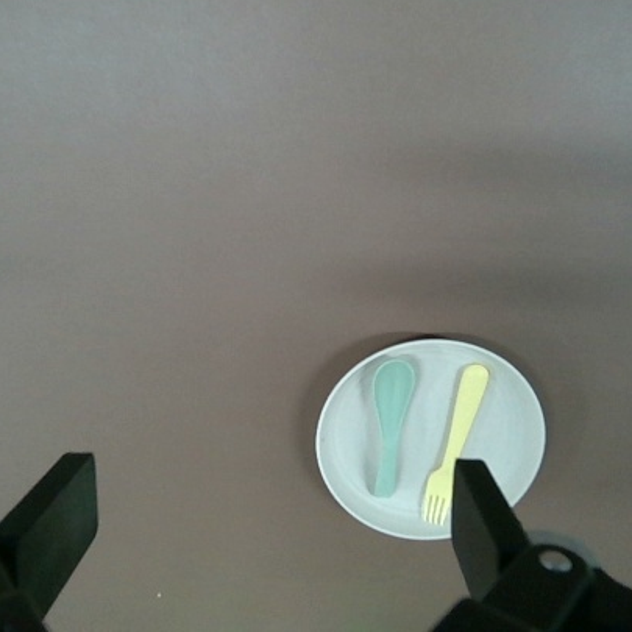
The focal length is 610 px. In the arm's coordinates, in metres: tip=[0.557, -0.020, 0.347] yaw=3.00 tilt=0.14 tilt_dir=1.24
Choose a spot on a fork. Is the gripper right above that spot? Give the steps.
Fork: pixel (473, 381)
Going straight down, the gripper lands at: (312, 245)
Offset right in the image ≈ 0.137 m
Offset up in the image ≈ -0.122 m
Image right, in the arm's axes = (cos(yaw), sin(yaw)) = (cos(3.00), sin(3.00)) = (-0.990, 0.141)
Image up, in the arm's axes = (-sin(yaw), cos(yaw)) = (-0.141, -0.990)
Move = offset right × image right + offset up × image up = 0.137 × (-0.990, 0.141) + (-0.122) × (-0.141, -0.990) = (-0.118, 0.140) m
New position = tip + move = (0.557, -0.020) + (-0.118, 0.140) = (0.439, 0.120) m
Distance to move = √((-0.118)² + 0.140²) = 0.183 m
Lined up (within 0.02 m)? 0.183 ≥ 0.02, so no
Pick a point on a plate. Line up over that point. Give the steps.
Plate: pixel (507, 429)
Going straight down, the gripper lands at: (312, 245)
Offset right in the image ≈ 0.171 m
Offset up in the image ≈ -0.172 m
Image right, in the arm's axes = (cos(yaw), sin(yaw)) = (cos(3.00), sin(3.00)) = (-0.990, 0.141)
Image up, in the arm's axes = (-sin(yaw), cos(yaw)) = (-0.141, -0.990)
Move = offset right × image right + offset up × image up = 0.171 × (-0.990, 0.141) + (-0.172) × (-0.141, -0.990) = (-0.145, 0.194) m
New position = tip + move = (0.557, -0.020) + (-0.145, 0.194) = (0.412, 0.174) m
Distance to move = √((-0.145)² + 0.194²) = 0.242 m
Lined up to begin with (within 0.02 m)? 0.242 ≥ 0.02, so no
